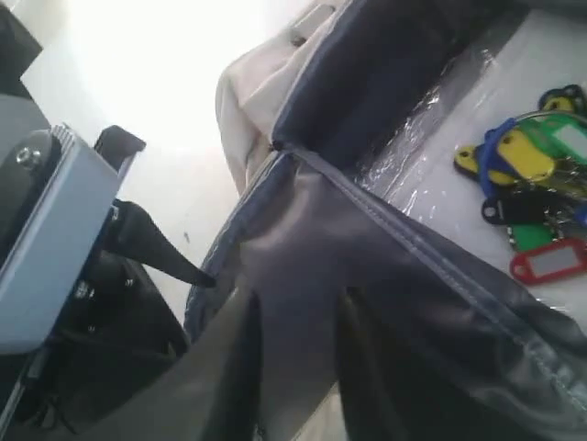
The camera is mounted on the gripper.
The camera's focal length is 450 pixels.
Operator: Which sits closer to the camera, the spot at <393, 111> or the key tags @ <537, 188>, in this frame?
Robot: key tags @ <537, 188>
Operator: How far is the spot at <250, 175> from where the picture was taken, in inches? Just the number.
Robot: 15.2
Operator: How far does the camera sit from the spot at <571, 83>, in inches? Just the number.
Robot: 13.6
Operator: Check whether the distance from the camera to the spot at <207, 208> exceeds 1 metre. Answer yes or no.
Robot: No.
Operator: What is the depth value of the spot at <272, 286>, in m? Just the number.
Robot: 0.352
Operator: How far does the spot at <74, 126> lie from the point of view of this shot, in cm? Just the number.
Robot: 76.7
